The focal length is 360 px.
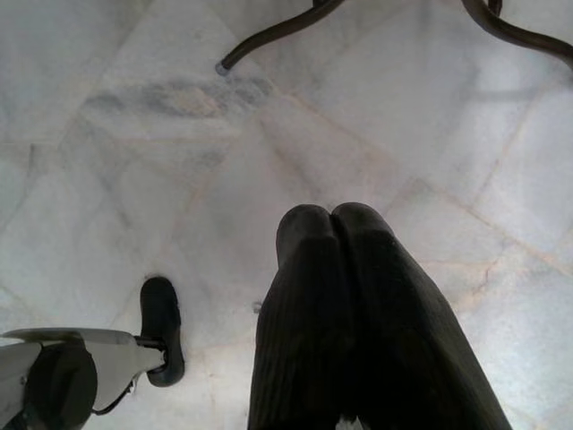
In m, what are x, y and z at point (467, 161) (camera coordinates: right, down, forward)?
(0.308, -0.088, 0.620)

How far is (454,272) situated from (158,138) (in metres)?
0.589

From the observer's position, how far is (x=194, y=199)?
2.219ft

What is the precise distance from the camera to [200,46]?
70.0 cm

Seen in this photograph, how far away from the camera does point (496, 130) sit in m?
0.617

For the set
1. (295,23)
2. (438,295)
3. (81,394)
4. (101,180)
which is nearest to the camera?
(438,295)

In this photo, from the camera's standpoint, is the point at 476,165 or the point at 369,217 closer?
the point at 369,217

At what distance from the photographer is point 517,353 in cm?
59.3

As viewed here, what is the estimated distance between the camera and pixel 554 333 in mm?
587

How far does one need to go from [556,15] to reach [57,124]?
0.945 meters

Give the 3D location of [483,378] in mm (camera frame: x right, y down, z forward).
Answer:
(38, 32, 69)

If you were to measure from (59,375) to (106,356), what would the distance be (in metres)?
0.090

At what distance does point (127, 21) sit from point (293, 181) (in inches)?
18.90

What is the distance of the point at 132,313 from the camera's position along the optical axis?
680 mm

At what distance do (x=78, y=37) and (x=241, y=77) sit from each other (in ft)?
1.231

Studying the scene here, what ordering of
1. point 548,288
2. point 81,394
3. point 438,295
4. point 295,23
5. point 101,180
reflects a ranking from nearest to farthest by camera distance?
point 438,295
point 81,394
point 295,23
point 548,288
point 101,180

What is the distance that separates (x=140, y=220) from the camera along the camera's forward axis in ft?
2.262

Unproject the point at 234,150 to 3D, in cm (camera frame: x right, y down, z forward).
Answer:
(-9.9, -11.6, 67.3)

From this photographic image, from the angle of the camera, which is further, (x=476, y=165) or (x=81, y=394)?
(x=476, y=165)

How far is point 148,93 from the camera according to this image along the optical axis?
709 mm

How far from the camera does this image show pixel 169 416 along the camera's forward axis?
65.8 centimetres

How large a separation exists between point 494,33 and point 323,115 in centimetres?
28.0

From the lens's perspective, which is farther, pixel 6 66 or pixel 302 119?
pixel 6 66
